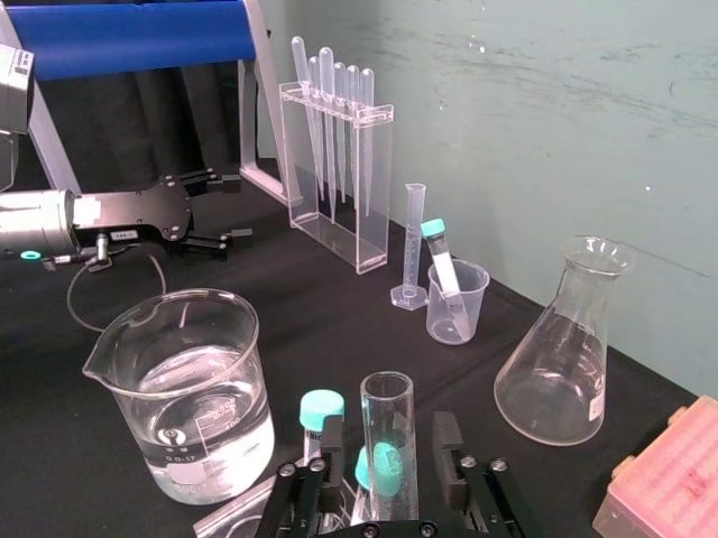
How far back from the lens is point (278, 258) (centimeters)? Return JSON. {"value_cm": 55.7}
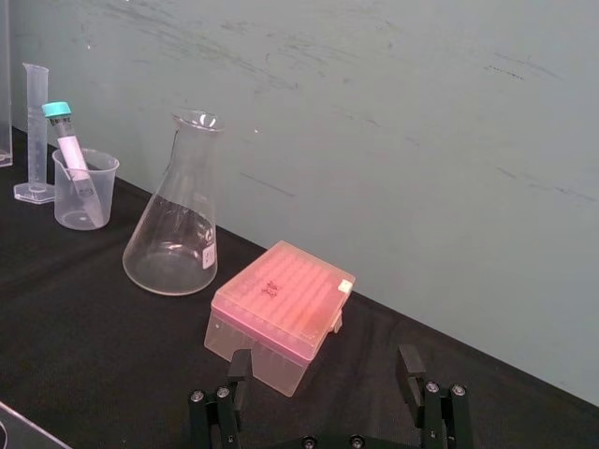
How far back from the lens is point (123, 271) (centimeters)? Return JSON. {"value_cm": 33.1}
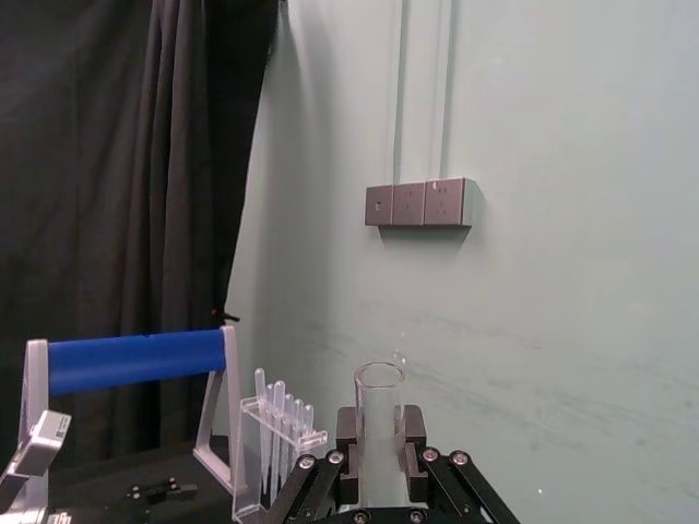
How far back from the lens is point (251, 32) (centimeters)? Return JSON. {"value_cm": 130.7}
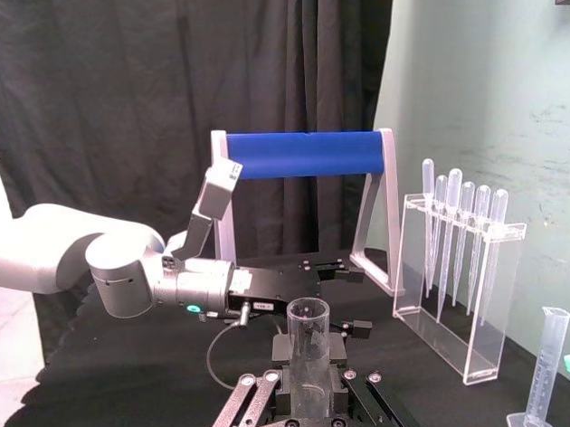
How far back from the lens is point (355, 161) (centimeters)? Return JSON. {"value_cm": 58.2}
